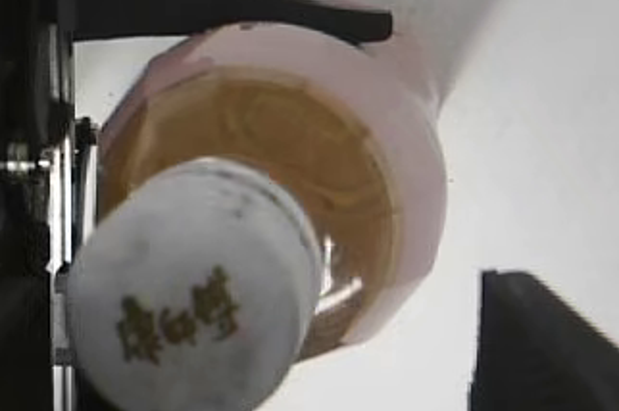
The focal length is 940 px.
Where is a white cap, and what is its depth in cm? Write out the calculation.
Location: (195, 285)
Edges: (101, 393), (294, 200)
Size in the image = √((294 − 101)² + (393 − 200)²) = 273 px
Physical size ≈ 3.3 cm
Depth = focal length × physical size / size in the image = 940 × 3.3 / 273 = 11.4 cm
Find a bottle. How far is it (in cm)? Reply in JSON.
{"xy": [310, 146], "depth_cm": 14.6}
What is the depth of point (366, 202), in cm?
14.7
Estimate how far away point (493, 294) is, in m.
0.11
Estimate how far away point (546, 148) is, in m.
0.32
